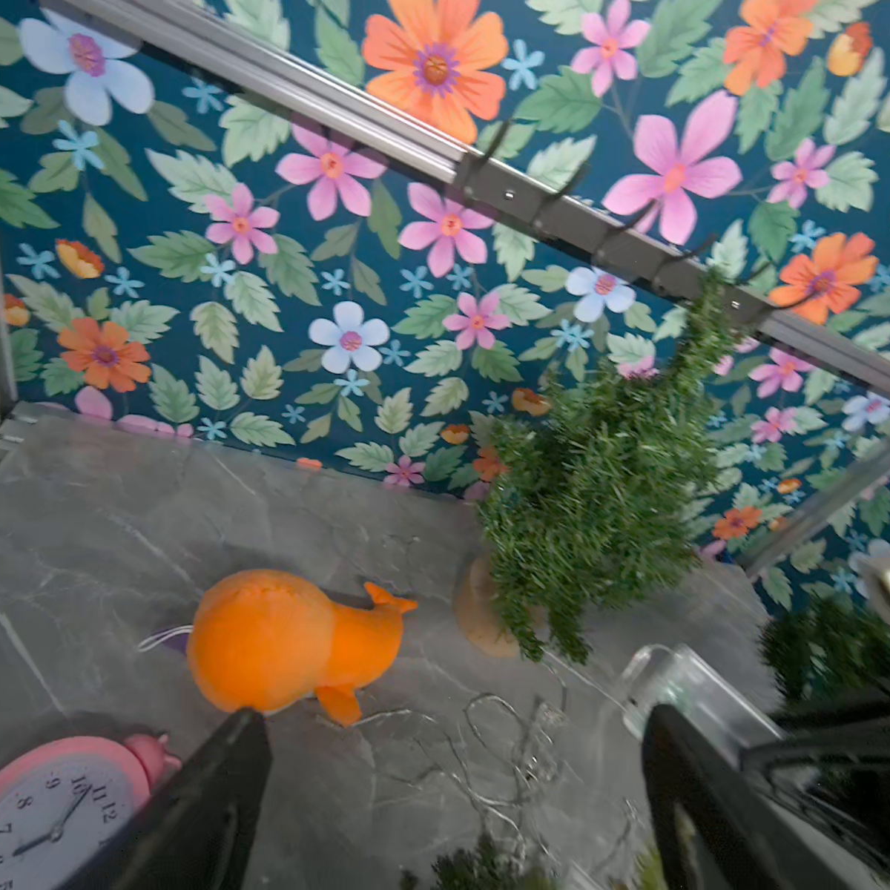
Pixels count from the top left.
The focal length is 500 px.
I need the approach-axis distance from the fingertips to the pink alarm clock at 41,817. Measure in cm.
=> 12.5 centimetres.
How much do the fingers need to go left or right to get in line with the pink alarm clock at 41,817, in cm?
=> Left by 27.5 centimetres.
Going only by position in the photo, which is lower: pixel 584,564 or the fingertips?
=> The fingertips.
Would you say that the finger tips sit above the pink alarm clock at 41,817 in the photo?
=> Yes.
